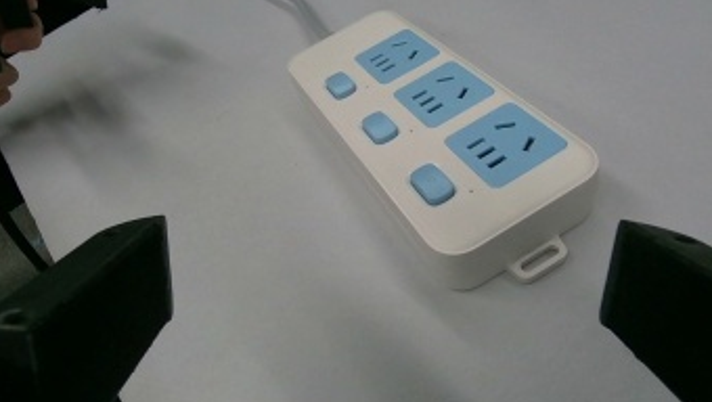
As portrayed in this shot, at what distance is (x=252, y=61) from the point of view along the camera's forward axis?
329mm

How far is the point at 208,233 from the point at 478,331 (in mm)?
142

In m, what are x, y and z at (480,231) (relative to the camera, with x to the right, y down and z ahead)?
(0.043, 0.010, 0.159)

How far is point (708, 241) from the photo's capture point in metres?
0.17

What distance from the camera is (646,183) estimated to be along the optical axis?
185 millimetres

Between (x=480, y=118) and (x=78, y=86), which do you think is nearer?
(x=480, y=118)

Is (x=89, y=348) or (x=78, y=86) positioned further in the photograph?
(x=78, y=86)

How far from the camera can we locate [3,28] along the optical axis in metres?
0.30

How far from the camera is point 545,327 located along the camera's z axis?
0.16m

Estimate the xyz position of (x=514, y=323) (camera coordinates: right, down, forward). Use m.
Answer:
(0.056, 0.044, 0.165)

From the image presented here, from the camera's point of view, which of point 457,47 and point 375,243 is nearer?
point 375,243

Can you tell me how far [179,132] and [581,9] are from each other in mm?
257

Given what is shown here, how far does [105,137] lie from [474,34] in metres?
0.26

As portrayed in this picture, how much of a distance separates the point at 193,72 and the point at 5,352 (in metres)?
0.32

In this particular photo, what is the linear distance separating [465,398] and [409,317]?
1.40 inches

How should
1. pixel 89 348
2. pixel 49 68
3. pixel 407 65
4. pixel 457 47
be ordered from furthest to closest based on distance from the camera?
1. pixel 49 68
2. pixel 457 47
3. pixel 407 65
4. pixel 89 348

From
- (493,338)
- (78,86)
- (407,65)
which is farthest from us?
(78,86)

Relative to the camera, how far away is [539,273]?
171 mm

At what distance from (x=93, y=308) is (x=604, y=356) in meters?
0.15

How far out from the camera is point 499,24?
275 millimetres

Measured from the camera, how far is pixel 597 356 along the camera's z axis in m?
0.15

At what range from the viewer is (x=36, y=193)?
11.85 inches

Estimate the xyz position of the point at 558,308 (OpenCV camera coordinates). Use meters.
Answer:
(0.072, 0.038, 0.165)
